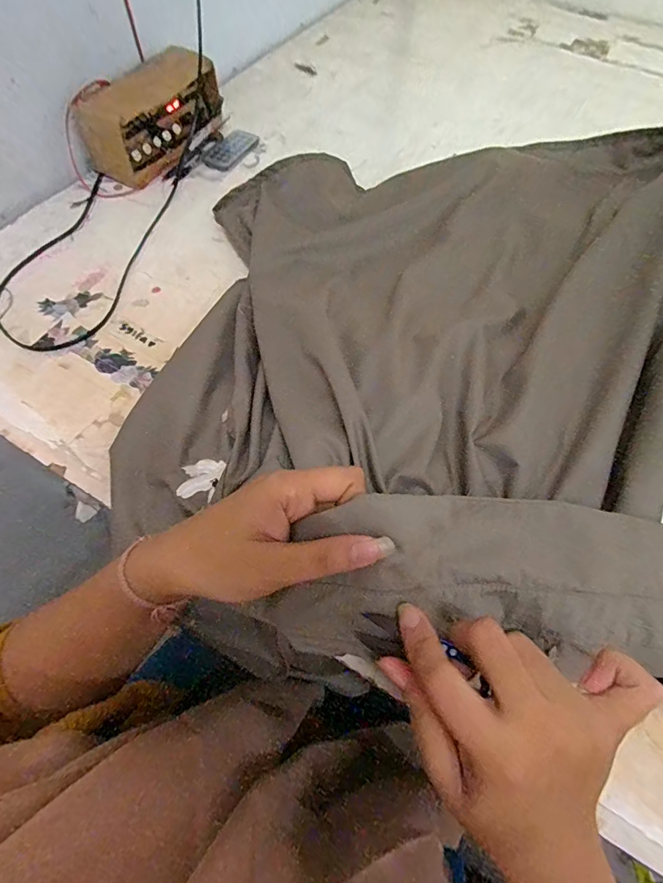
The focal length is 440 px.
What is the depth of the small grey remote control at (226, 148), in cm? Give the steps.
Edges: (207, 167), (254, 134)
Actual span parallel to the image plane ~ 7.8 cm
Span in pixels = sqrt((254 - 207)**2 + (167 - 134)**2) = 57 px
Depth = focal length * actual span / span in pixels = 440 * 7.8 / 57 = 60.2 cm
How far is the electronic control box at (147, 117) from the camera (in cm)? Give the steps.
Edges: (87, 156), (217, 82)
Actual span parallel to the image plane ~ 19.1 cm
Span in pixels = sqrt((217 - 87)**2 + (156 - 82)**2) = 150 px
Depth = focal length * actual span / span in pixels = 440 * 19.1 / 150 = 56.0 cm
